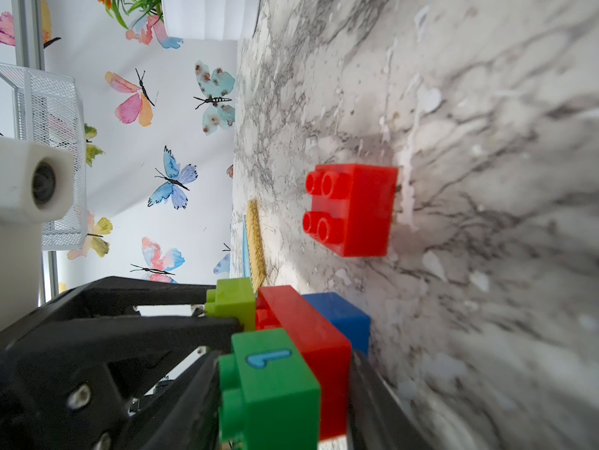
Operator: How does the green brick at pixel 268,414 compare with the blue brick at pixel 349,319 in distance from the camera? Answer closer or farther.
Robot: closer
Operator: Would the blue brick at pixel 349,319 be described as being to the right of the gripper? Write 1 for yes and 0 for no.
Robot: 1
